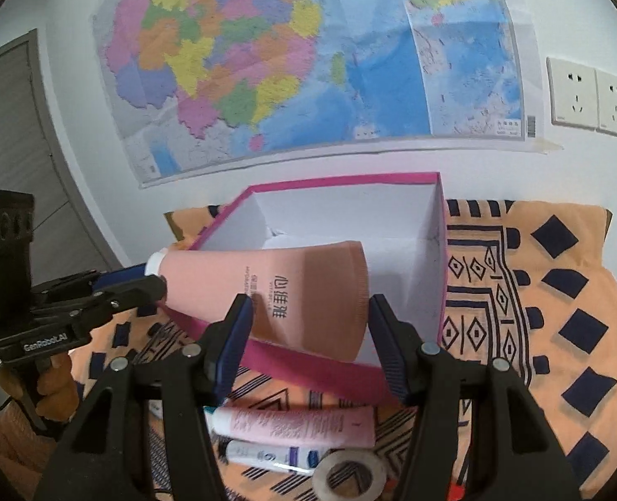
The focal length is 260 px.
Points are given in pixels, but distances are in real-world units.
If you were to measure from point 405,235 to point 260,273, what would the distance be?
273 mm

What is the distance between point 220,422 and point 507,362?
232mm

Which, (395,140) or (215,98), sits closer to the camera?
(395,140)

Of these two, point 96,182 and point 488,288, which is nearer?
point 488,288

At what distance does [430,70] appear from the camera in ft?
0.724

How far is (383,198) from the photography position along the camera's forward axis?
0.321m

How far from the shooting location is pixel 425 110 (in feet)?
0.843

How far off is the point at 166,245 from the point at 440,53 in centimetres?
91.8

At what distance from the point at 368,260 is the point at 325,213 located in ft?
0.309

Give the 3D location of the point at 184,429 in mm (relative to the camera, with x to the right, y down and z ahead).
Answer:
(-29, 44, 45)

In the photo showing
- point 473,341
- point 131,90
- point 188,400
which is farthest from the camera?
point 131,90

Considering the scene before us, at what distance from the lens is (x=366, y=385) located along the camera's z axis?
15.7 centimetres

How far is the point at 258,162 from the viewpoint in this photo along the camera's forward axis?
420 millimetres

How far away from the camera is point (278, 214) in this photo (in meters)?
0.417

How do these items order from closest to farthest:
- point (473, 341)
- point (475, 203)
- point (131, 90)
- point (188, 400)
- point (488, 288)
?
1. point (188, 400)
2. point (473, 341)
3. point (488, 288)
4. point (475, 203)
5. point (131, 90)

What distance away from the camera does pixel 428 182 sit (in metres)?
0.277

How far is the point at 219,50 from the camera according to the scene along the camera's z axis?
0.300m

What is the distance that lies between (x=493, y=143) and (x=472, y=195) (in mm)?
82

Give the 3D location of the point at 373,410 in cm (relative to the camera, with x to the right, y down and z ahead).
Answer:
(5.9, 14.7, 19.7)

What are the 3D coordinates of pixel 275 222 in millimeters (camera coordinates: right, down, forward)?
(-57, -47, 434)

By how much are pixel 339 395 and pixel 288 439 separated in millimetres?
62

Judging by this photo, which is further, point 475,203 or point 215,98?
point 215,98

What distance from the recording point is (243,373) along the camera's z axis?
265 mm
